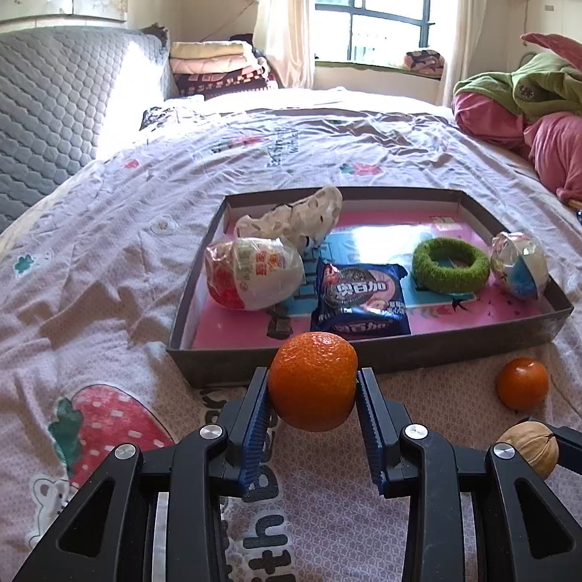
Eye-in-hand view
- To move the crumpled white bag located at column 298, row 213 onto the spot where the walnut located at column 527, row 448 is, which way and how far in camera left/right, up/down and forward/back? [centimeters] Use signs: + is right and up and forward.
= (10.9, -13.7, -14.2)
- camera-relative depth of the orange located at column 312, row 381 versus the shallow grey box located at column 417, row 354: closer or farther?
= closer
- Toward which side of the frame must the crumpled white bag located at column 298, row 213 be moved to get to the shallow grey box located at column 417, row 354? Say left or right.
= right
